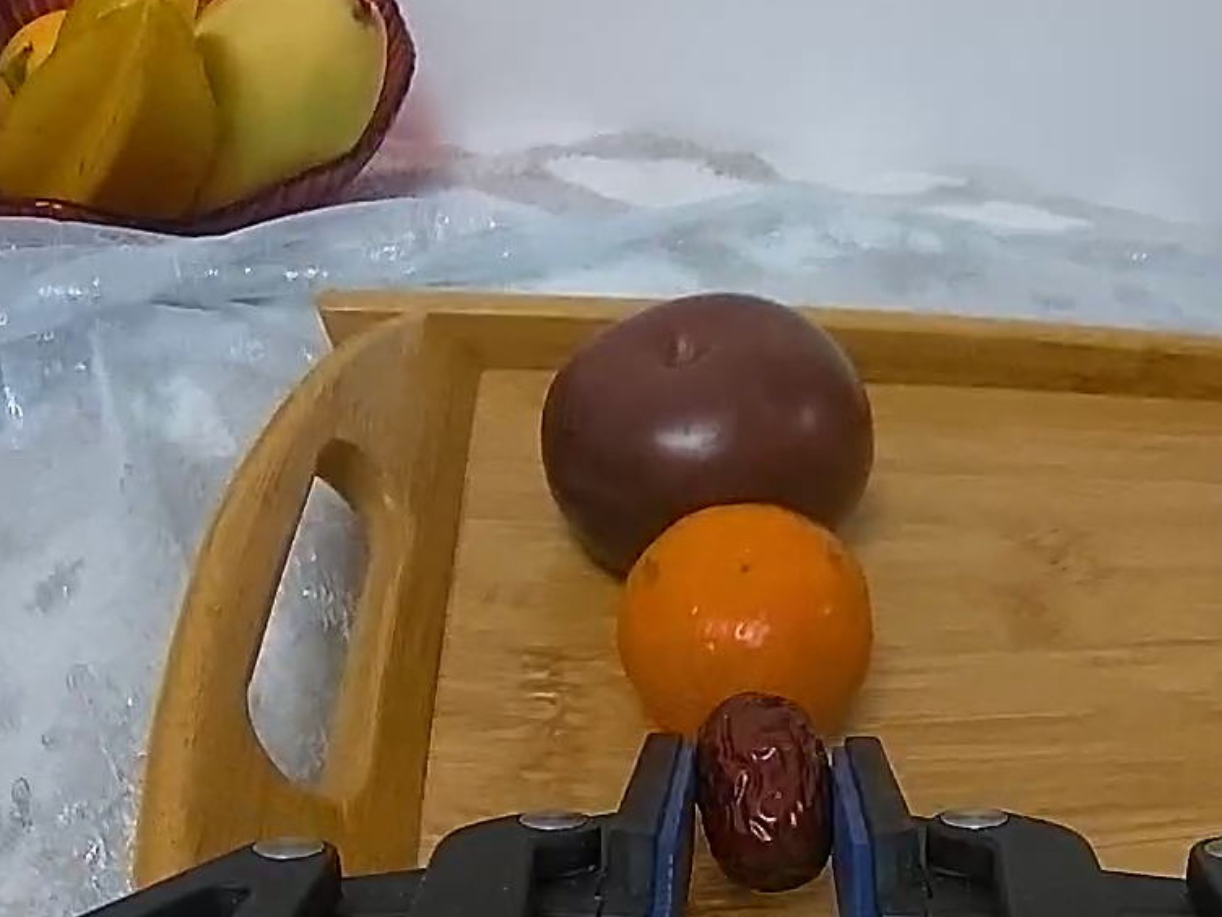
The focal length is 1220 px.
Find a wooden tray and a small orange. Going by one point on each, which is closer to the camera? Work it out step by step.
Wooden tray: at (1161, 610), depth ≈ 25.5 cm
Small orange: at (745, 602), depth ≈ 19.0 cm
Comparison: 19.0 < 25.5
Answer: small orange
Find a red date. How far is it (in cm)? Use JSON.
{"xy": [762, 771], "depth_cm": 14.2}
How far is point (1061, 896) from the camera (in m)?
0.090
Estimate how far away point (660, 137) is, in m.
0.611
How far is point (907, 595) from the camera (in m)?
0.250
